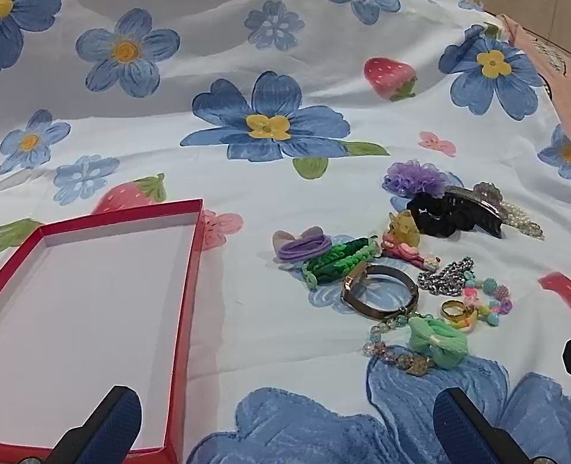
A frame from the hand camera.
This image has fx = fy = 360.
the spot at pixel x=11, y=380 distance from viewpoint: 19.2 cm
the spot at pixel x=512, y=371 range from camera: 18.0 cm
measured depth of the spot at pixel x=33, y=283: 29.5 cm
measured depth of the spot at pixel x=276, y=122: 60.7 cm
the spot at pixel x=209, y=39 or the spot at pixel x=277, y=453 nearer camera: the spot at pixel x=277, y=453
lens-to-spot at pixel x=112, y=37 distance: 50.7 cm
